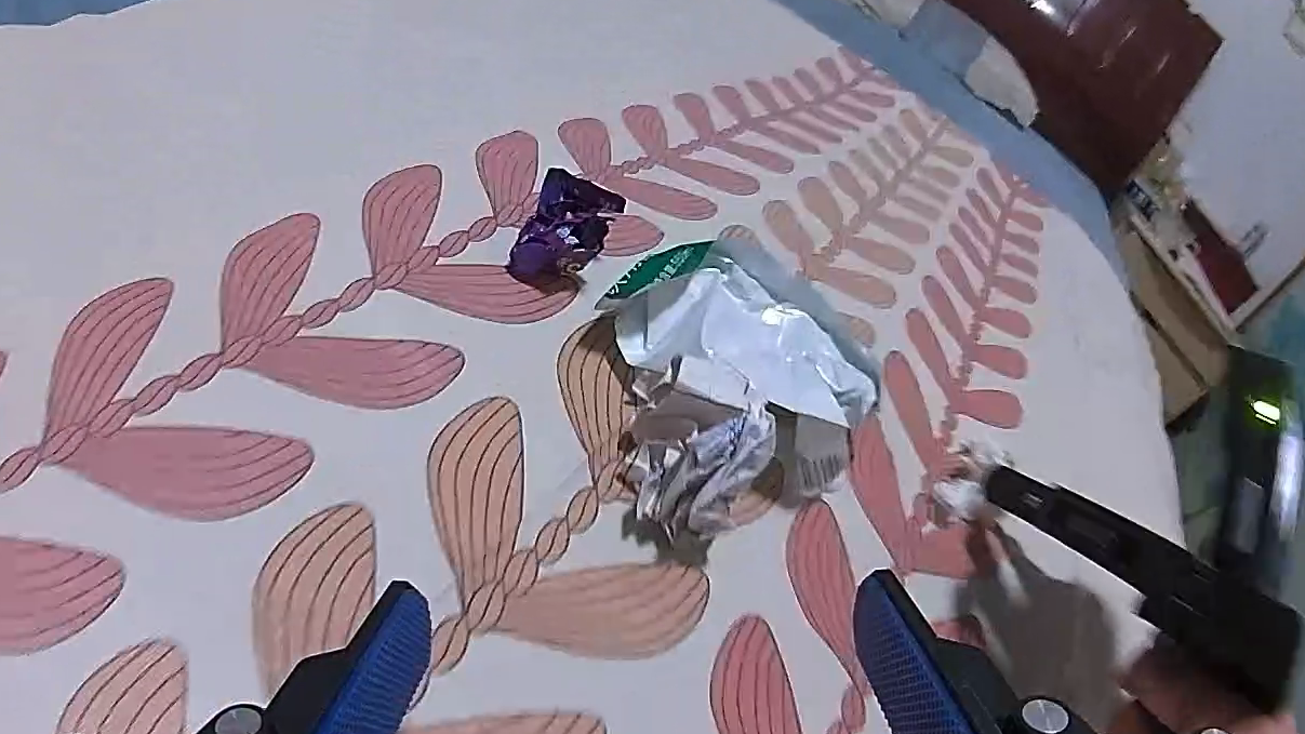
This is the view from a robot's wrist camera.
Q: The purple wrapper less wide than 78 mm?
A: Yes.
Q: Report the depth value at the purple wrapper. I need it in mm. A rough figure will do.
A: 248
